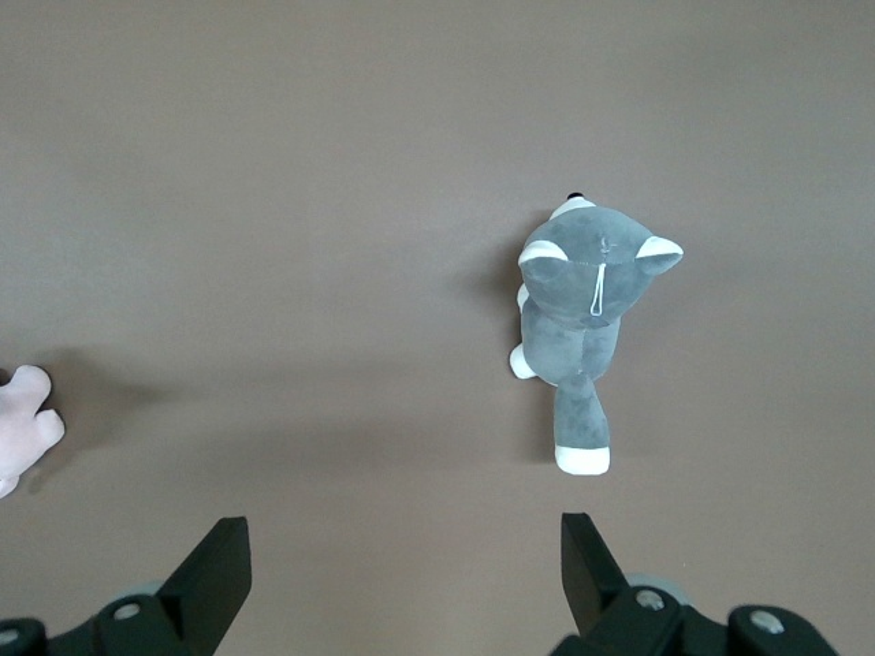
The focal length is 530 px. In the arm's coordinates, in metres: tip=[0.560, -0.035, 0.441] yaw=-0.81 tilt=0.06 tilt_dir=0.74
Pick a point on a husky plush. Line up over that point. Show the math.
Husky plush: at (591, 260)
Spot straight below the gripper: (427, 359)
Gap right in the picture ≈ 0.143 m
Gap up in the picture ≈ 0.100 m
Picture right, in the arm's axes = (cos(yaw), sin(yaw)) = (cos(-0.81), sin(-0.81)) = (0.689, -0.724)
Picture up, in the arm's axes = (-sin(yaw), cos(yaw)) = (0.724, 0.689)
Move = gap right × picture right + gap up × picture up = 0.143 × (0.689, -0.724) + 0.100 × (0.724, 0.689) = (0.171, -0.035) m
Target = tip + move = (0.560, -0.035) + (0.171, -0.035) = (0.731, -0.070) m
Length of the move = √(0.171² + (-0.035)²) = 0.175 m
Lined up before the move (within 0.02 m)? 0.175 ≥ 0.02, so no
